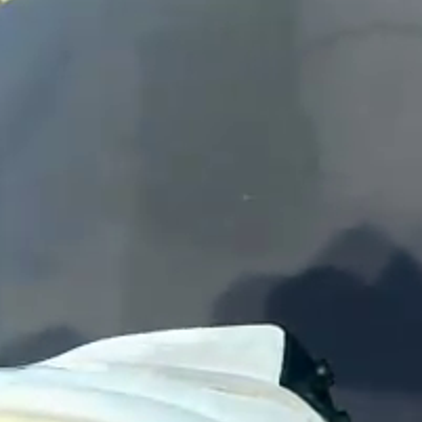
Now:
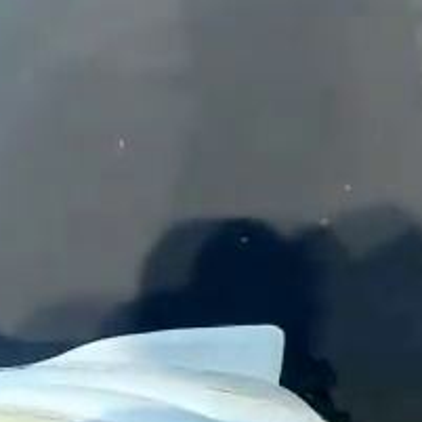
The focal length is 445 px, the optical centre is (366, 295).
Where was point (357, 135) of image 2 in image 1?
[255, 159]
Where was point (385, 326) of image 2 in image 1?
[274, 289]
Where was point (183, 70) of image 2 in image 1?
[142, 126]
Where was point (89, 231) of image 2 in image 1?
[85, 236]
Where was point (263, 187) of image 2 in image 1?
[192, 200]
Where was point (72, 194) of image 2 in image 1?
[74, 212]
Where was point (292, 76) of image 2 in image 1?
[212, 123]
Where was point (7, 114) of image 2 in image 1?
[30, 161]
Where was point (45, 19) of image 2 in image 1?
[51, 93]
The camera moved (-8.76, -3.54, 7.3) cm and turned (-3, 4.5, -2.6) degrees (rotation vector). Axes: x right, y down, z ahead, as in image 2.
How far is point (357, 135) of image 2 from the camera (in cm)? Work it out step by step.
In image 1: (255, 159)
Lens distortion: too large to triangulate
Depth ≈ 19.8 cm
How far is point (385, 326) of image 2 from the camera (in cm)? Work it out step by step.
In image 1: (274, 289)
Lens distortion: small
Without the rotation = (274, 289) rotated by (3, -4.5, 2.6) degrees = (238, 260)
Shift in x = 238 − 385 = -147 px
Pixels from centre = 238 − 366 = -128 px
Depth = (focal length × move right − pixels from centre × move ahead) / shift = (445 × (-8.76) − (-128) × 7.3) / (-147) = (-3898.2 − (-934.4)) / (-147) = -2963.8 / (-147) = 20.2 cm
